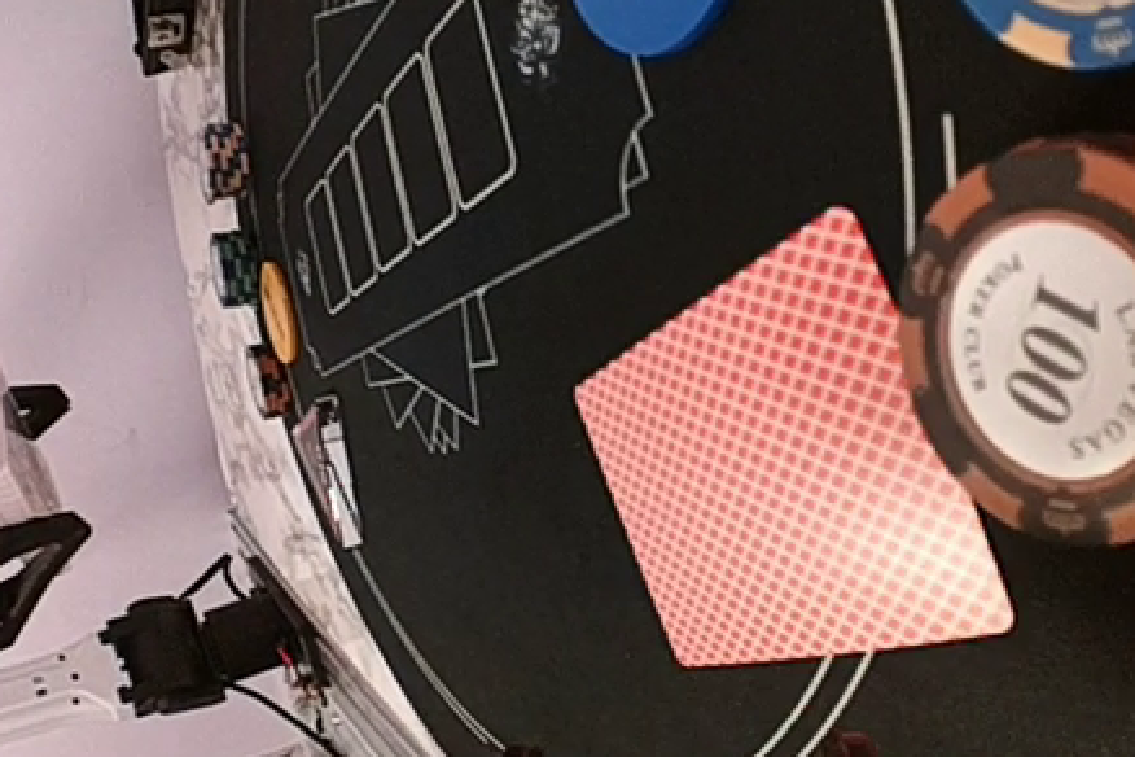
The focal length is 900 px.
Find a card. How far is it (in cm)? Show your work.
Position in the image: (796, 524)
Opposite edges: (710, 295), (852, 652)
Span in the image = √((852 - 710)² + (652 - 295)²) = 384 px
Physical span ≈ 6.3 cm
Depth = focal length × physical span / span in the image = 900 × 6.3 / 384 = 14.8 cm
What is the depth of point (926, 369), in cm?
9.5
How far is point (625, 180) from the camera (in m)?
0.160
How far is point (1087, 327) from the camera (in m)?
0.078
